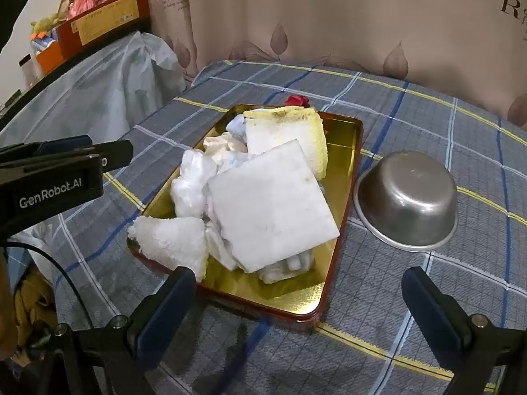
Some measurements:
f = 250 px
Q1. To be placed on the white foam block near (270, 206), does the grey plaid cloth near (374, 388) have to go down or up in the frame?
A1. up

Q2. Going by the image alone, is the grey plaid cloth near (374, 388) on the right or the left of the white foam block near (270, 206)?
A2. right

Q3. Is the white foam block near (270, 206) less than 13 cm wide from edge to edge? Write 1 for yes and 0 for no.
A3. 1

